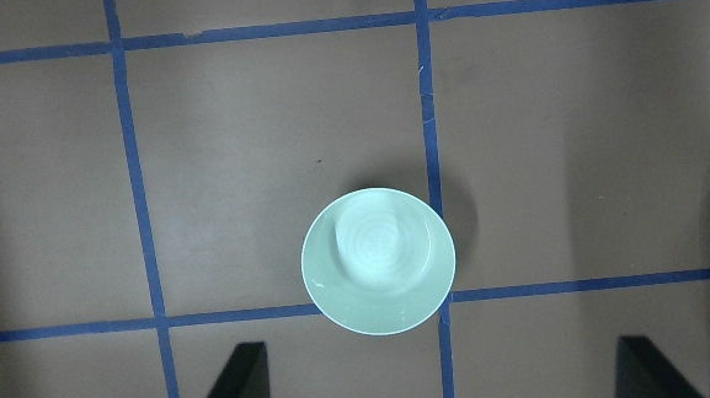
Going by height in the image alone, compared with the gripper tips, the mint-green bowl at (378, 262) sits higher.
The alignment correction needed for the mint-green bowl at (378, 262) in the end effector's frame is 1.1 in to the left and 3.0 in down.
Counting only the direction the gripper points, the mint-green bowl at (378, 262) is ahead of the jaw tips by 12.5 in.
